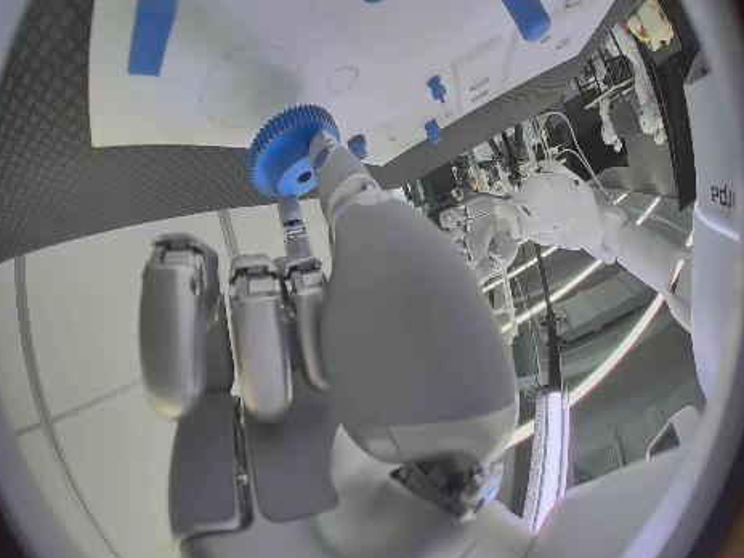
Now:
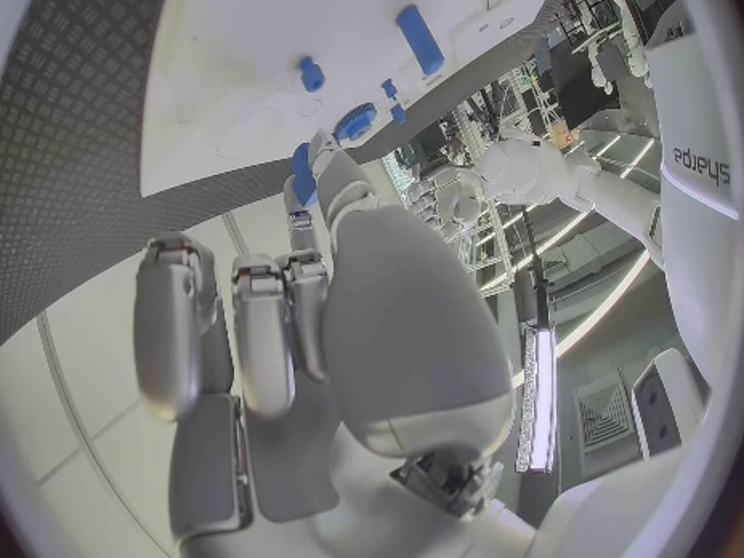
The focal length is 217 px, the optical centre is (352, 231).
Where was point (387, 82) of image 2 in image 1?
[434, 80]
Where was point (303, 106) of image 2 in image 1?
[333, 74]
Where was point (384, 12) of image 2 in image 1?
out of view
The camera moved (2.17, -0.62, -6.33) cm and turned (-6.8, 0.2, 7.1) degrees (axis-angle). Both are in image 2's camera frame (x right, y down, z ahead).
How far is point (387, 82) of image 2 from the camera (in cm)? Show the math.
Match in image 1: (434, 80)
Lens distortion: too large to triangulate
Depth ≈ 22.1 cm
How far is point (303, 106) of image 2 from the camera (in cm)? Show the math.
Match in image 1: (333, 74)
Lens distortion: too large to triangulate
Depth ≈ 18.1 cm
